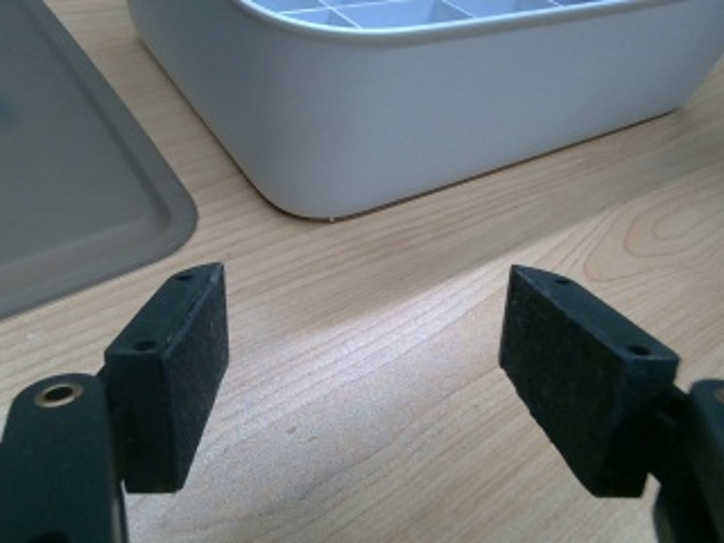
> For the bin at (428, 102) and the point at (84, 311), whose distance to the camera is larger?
the bin at (428, 102)
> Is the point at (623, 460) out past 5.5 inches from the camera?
no
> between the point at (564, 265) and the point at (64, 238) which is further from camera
the point at (564, 265)
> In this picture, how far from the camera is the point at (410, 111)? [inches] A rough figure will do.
7 inches
